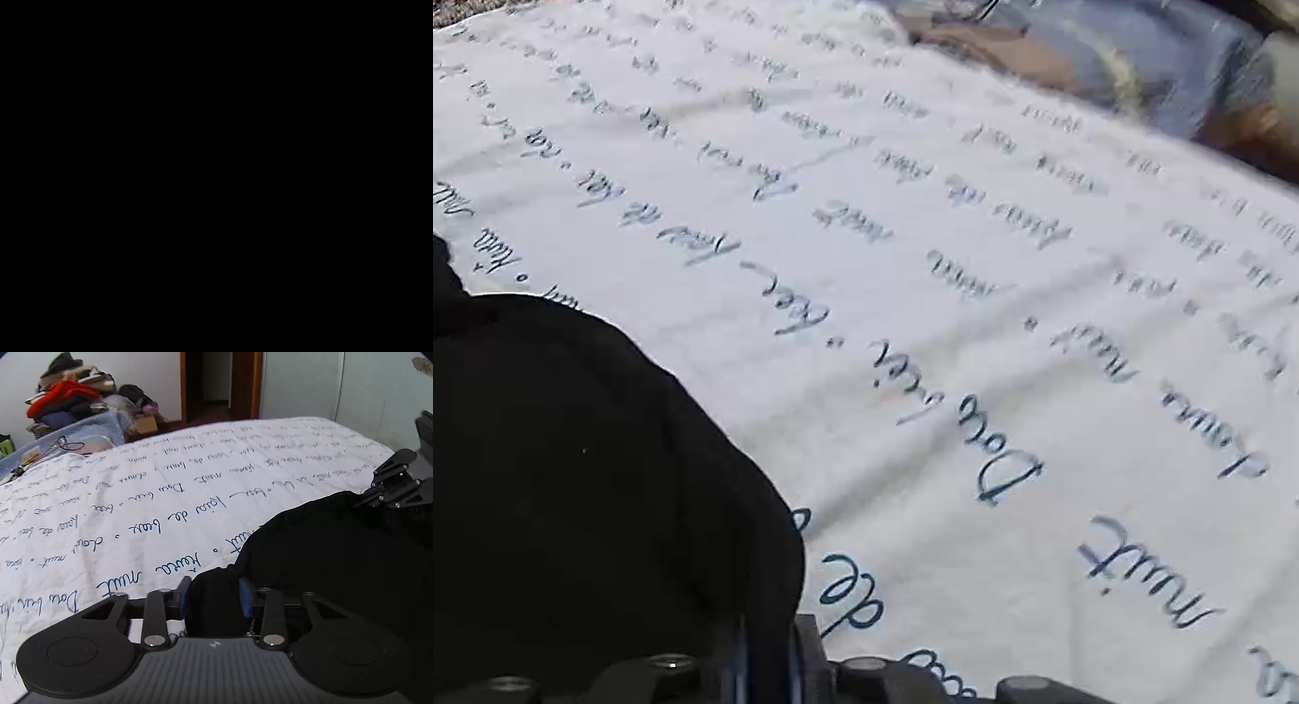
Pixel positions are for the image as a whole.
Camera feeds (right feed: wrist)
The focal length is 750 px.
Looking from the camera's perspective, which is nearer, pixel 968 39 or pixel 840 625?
pixel 840 625

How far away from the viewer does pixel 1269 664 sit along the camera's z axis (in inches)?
6.57

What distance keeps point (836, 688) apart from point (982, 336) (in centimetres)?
19.0

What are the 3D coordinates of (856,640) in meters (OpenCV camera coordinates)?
(-0.001, 0.069, 0.168)

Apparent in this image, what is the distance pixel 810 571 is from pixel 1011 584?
53 millimetres

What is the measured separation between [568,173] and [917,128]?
0.652 feet

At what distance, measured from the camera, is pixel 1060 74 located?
0.74m

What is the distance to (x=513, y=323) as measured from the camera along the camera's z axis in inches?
8.39

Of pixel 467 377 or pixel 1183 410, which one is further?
pixel 1183 410

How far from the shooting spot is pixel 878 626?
0.17 m

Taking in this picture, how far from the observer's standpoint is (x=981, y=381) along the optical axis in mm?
248

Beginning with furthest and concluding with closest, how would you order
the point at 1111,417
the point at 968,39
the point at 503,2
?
the point at 503,2 → the point at 968,39 → the point at 1111,417

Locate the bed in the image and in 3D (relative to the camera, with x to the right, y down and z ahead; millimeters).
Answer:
(1089, 264), at (98, -40, 315)

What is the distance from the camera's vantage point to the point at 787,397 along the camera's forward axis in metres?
0.24

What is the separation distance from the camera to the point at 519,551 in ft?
0.51

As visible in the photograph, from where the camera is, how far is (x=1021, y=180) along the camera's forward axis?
37.9cm

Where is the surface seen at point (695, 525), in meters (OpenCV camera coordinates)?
(-0.038, 0.039, 0.162)

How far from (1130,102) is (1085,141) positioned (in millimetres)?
449
